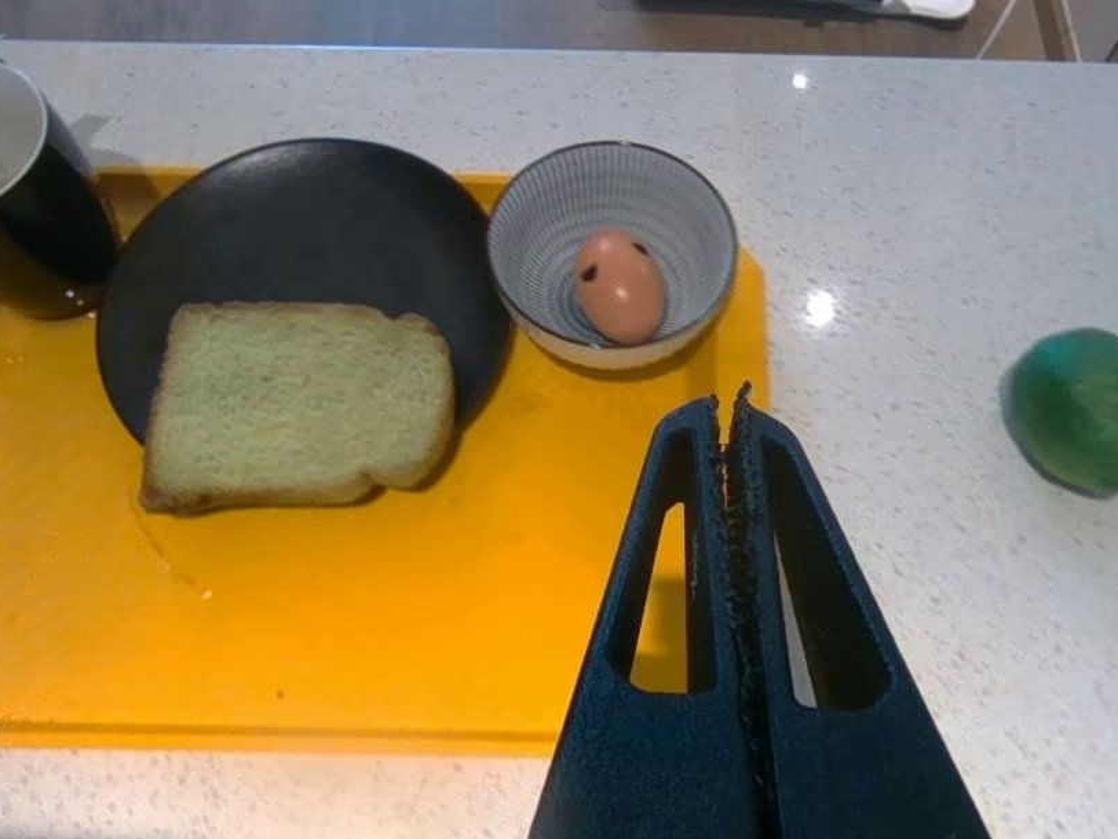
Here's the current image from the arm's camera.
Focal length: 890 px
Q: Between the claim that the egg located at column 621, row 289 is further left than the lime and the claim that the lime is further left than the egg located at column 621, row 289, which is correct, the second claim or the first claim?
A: The first claim
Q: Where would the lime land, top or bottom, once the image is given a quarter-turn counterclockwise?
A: Top
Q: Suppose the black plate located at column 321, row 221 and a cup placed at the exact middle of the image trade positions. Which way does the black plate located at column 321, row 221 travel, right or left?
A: Right
